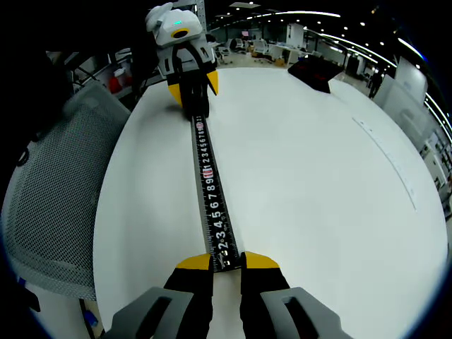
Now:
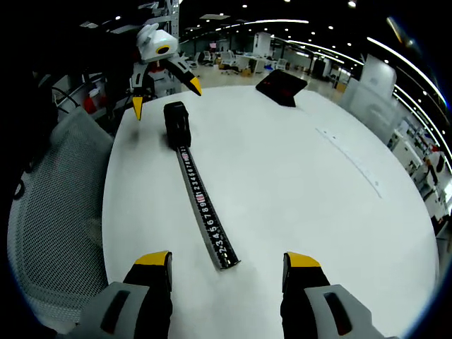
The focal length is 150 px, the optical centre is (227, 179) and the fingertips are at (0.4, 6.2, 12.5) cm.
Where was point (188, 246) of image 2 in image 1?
[184, 231]
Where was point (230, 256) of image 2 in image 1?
[231, 255]
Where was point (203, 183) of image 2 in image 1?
[214, 155]
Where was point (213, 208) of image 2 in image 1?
[221, 187]
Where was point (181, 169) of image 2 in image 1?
[192, 139]
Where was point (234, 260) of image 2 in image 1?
[235, 262]
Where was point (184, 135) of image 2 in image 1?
[200, 102]
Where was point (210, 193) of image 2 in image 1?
[223, 170]
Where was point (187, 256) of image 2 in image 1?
[180, 243]
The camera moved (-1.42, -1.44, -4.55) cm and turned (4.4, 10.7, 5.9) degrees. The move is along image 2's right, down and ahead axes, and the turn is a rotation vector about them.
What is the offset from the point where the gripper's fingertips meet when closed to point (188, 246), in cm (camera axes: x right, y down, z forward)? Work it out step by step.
Match in image 1: (184, 231)
Lens distortion: small
Corrected for the turn = (184, 231) rotated by (-4.4, -10.7, -5.9) degrees = (157, 255)
Disparity in x = 157 - 188 = -31 px
Pixels from centre = 157 - 227 = -70 px
Depth = (focal length * move right - pixels from centre * move ahead) / disparity = (150 * (-1.42) - (-70) * (-4.55)) / (-31) = (-213 - 318.5) / (-31) = -531.5 / (-31) = 17.1 cm
Right of the camera: about -4.9 cm
Down from the camera: about 8.4 cm
Offset = (right, down, depth) - fingertips = (-4.9, 8.4, 17.1) - (0.4, 6.2, 12.5) = (-5.3, 2.2, 4.6) cm
Would closing now pinch that exact spot? no
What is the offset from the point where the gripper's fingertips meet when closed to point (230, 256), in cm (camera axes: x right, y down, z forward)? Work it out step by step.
Match in image 1: (231, 255)
Lens distortion: small
Corrected for the turn = (231, 255) rotated by (-4.4, -10.7, -5.9) degrees = (211, 271)
Disparity in x = 211 - 230 = -19 px
Pixels from centre = 211 - 227 = -16 px
Depth = (focal length * move right - pixels from centre * move ahead) / disparity = (150 * (-1.42) - (-16) * (-4.55)) / (-19) = (-213 - 72.8) / (-19) = -285.8 / (-19) = 15.0 cm
Right of the camera: about 0.3 cm
Down from the camera: about 8.5 cm
Offset = (right, down, depth) - fingertips = (0.3, 8.5, 15.0) - (0.4, 6.2, 12.5) = (-0.1, 2.3, 2.5) cm
Would closing now pinch that exact spot? no
